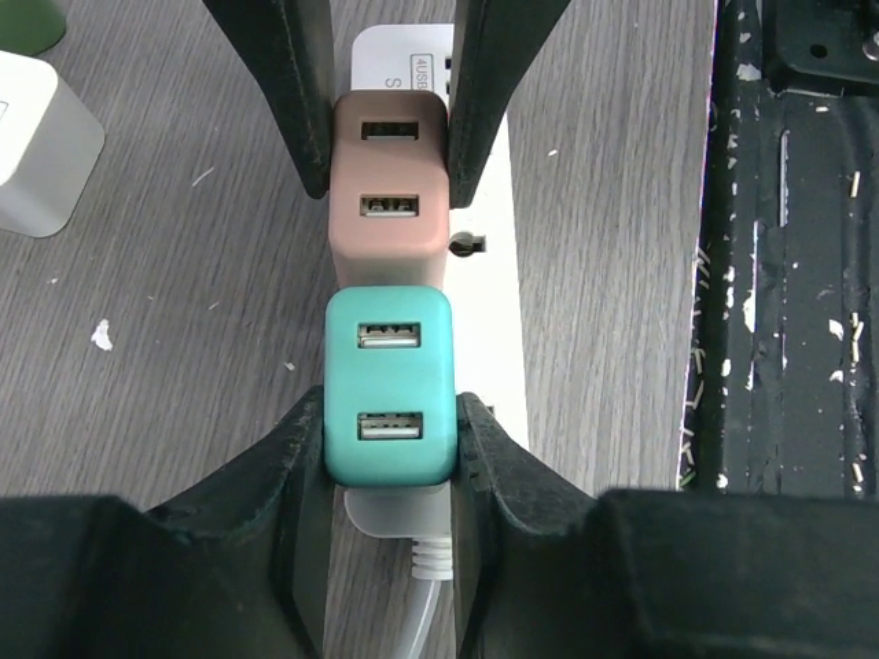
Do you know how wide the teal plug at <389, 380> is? Roughly 0.025m
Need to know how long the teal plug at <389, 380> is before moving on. Roughly 0.039m
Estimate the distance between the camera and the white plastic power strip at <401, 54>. Roughly 0.187m
